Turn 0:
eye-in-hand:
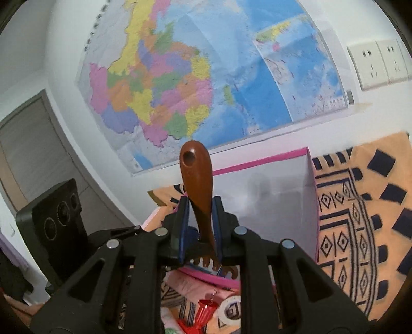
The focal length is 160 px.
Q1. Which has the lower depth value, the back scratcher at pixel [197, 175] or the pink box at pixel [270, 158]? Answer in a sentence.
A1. The back scratcher is closest.

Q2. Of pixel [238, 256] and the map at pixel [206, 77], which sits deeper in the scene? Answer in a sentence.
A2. The map at pixel [206, 77] is the farther one.

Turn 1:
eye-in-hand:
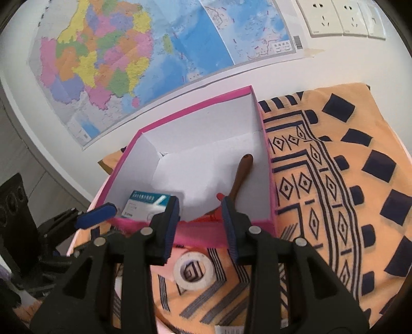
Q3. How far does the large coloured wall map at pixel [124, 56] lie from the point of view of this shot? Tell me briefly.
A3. Maybe 29.0 centimeters.

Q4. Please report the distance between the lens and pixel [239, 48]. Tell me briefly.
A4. About 23.8 centimeters.

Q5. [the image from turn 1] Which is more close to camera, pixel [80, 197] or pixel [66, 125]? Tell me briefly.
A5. Going with pixel [66, 125].

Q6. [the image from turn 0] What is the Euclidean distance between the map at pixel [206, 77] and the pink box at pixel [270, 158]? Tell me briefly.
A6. Roughly 21.7 centimeters.

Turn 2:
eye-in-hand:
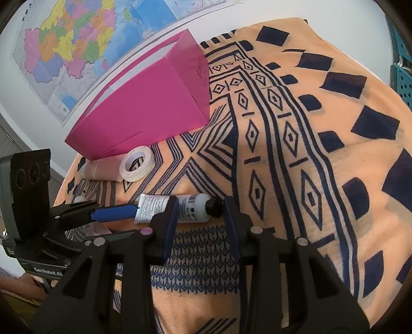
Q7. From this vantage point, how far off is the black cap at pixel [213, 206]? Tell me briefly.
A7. About 11.4 centimeters.

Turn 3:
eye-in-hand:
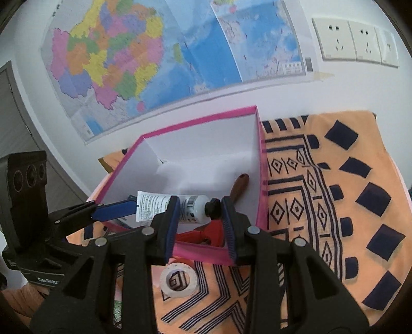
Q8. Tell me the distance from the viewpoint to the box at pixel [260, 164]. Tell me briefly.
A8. Around 16.1 centimeters.

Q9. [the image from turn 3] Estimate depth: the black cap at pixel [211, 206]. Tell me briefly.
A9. Around 11.6 centimeters.

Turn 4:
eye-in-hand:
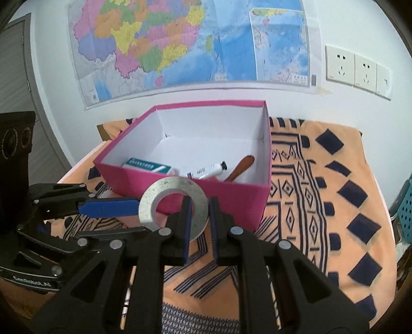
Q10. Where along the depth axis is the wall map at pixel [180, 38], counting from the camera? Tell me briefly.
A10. Estimated at 31.1 centimeters.

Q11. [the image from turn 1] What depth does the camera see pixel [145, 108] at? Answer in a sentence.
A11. The depth is 39.4 centimeters.

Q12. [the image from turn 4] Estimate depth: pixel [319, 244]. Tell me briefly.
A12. About 15.7 centimeters from the camera.

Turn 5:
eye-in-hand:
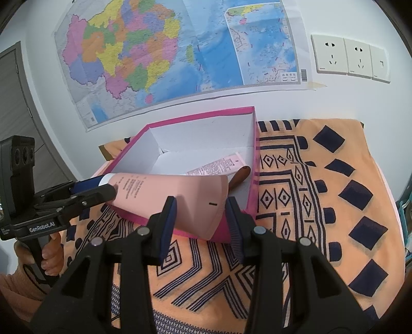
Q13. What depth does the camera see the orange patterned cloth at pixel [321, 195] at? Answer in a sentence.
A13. It's about 21.0 centimeters away.

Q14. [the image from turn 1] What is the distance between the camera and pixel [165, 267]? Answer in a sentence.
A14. Pixel [165, 267] sits about 19.9 centimeters away.

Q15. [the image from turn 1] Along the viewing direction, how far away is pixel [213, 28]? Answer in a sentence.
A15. It's 21.8 centimeters away.

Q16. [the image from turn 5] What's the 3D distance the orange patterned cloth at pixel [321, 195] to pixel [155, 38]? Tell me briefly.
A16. Around 50.1 centimeters, point to point.

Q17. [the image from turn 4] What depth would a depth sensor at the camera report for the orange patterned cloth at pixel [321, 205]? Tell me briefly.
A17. Depth: 20.4 centimeters.

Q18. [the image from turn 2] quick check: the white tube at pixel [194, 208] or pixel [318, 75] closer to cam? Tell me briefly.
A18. The white tube at pixel [194, 208], it seems.

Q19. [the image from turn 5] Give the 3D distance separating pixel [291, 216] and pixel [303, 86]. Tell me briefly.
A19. Just about 26.8 centimeters.

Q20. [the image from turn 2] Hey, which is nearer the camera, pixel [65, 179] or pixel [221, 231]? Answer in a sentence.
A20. That would be pixel [221, 231].

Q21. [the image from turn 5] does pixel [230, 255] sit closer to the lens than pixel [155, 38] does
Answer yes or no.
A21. Yes

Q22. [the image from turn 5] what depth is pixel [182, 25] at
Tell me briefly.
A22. About 26.1 centimeters.

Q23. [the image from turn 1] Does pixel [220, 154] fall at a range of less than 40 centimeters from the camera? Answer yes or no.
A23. Yes

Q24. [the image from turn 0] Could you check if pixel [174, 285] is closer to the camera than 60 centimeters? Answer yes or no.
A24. Yes

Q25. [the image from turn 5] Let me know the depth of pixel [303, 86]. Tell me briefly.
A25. About 26.1 centimeters from the camera.

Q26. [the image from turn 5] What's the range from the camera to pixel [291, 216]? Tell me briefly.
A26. Around 21.0 centimeters.

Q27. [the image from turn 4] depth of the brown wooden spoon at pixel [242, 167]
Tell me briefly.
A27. Roughly 29.9 centimeters from the viewpoint.

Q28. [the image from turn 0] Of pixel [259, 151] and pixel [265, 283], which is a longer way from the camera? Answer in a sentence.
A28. It would be pixel [259, 151].

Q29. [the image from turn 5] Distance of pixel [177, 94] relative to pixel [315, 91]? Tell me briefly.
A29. About 34.4 centimeters apart.

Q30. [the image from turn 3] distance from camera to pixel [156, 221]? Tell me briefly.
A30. 8.5 centimeters or so.

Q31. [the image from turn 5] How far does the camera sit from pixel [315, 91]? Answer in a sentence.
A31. I'd say 25.3 centimeters.

